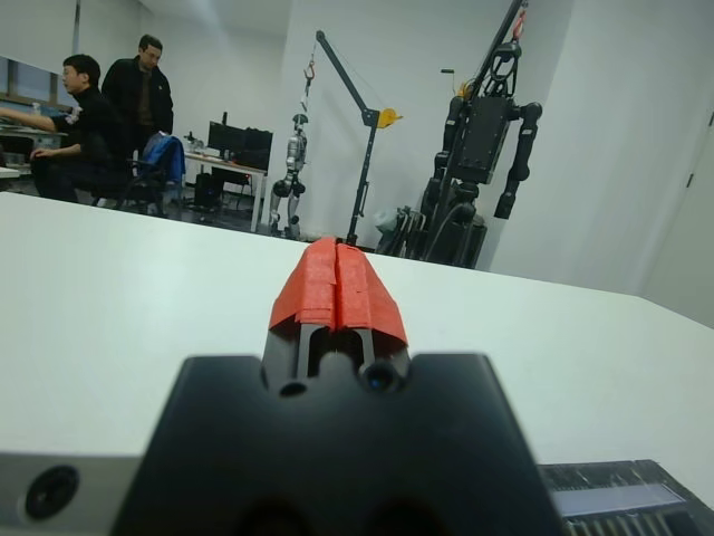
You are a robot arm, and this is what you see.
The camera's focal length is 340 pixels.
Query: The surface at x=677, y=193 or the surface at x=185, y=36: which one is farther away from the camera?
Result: The surface at x=185, y=36
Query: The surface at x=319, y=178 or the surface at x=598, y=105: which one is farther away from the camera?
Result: The surface at x=319, y=178
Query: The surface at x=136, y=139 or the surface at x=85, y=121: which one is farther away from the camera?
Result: The surface at x=136, y=139
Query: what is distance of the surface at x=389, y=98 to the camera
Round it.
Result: 2.8 meters
